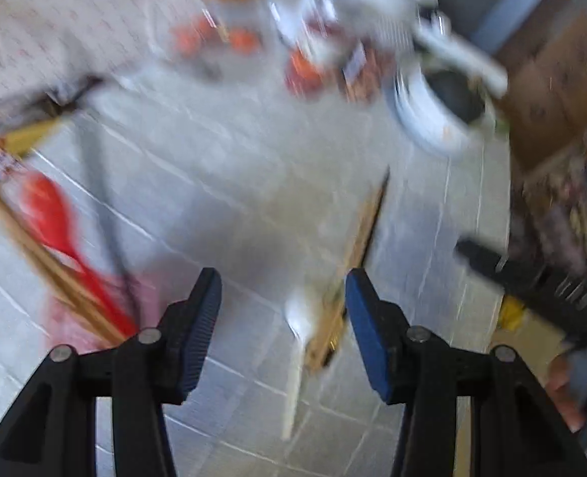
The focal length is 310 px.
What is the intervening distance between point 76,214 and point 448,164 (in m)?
0.47

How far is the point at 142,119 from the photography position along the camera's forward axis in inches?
11.58

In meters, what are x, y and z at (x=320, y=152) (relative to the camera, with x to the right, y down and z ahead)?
(0.031, -0.098, 0.343)

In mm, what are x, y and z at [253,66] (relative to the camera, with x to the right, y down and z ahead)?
(-51, -223, 357)

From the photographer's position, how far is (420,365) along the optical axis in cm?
7.0

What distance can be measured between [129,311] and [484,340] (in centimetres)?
40.8

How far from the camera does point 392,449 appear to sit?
265 millimetres

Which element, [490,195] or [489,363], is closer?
[489,363]

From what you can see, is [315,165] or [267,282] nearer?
[267,282]

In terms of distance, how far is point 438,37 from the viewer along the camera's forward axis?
0.36m

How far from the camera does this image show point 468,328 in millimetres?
332

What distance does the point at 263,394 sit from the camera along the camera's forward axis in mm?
255

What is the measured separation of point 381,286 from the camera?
31.6 centimetres

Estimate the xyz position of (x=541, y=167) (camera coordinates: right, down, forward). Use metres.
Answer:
(0.938, -0.225, 0.865)

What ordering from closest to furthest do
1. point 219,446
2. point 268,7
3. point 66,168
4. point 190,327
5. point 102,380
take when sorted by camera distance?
point 102,380 < point 190,327 < point 219,446 < point 66,168 < point 268,7

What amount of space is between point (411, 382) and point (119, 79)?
405mm

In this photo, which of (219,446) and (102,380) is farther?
(219,446)

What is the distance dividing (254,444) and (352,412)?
9.8cm

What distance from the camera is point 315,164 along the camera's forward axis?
13.23 inches

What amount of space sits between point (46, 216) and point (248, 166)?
22.5cm

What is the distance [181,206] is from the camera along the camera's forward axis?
28.2 cm

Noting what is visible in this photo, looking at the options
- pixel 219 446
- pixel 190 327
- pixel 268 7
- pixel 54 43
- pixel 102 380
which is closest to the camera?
pixel 102 380

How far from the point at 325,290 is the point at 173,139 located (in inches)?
8.71
